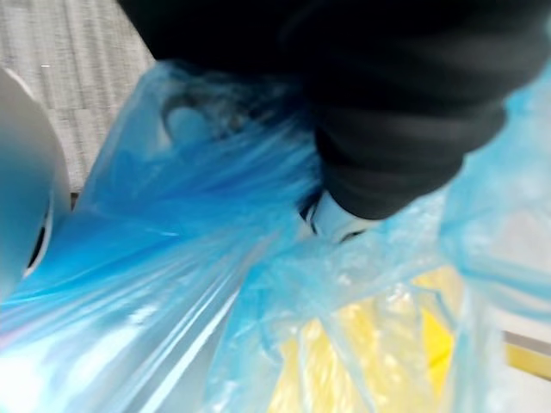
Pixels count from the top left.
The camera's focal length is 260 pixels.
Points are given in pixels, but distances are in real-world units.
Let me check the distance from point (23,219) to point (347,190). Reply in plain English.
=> Around 12.0 centimetres, point to point.
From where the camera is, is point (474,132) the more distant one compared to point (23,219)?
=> no
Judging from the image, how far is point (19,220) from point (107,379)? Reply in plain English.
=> 7.1 centimetres or so.
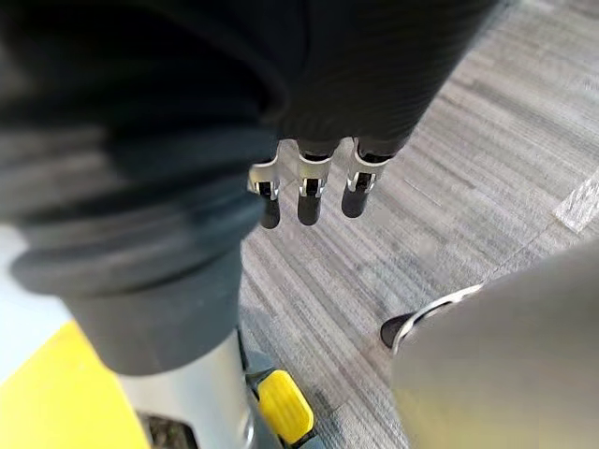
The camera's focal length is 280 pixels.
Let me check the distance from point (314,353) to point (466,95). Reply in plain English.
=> Around 65.1 centimetres, point to point.
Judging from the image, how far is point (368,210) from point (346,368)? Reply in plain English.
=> 33.1 centimetres or so.
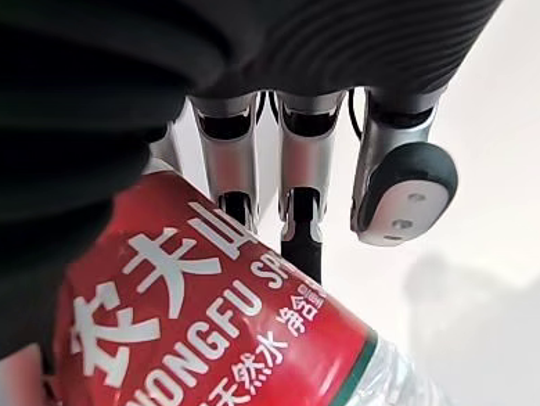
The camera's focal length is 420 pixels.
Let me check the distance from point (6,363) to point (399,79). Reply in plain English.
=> Around 8.2 centimetres, point to point.
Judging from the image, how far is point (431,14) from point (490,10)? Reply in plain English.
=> 1.1 centimetres or so.
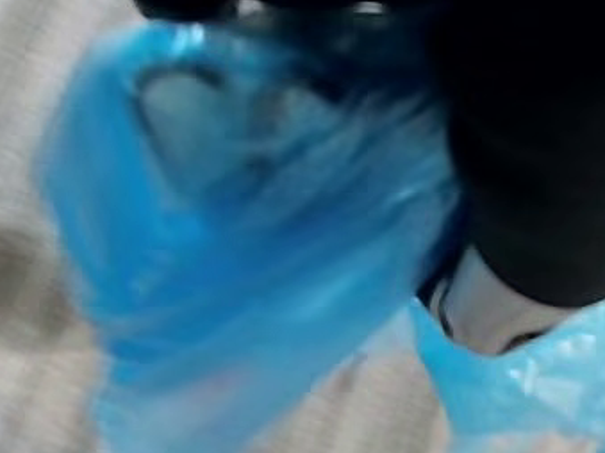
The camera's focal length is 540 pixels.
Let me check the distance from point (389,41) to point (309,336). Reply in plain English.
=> Around 5.4 centimetres, point to point.
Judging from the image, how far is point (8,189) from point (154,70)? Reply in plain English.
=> 57.5 centimetres or so.
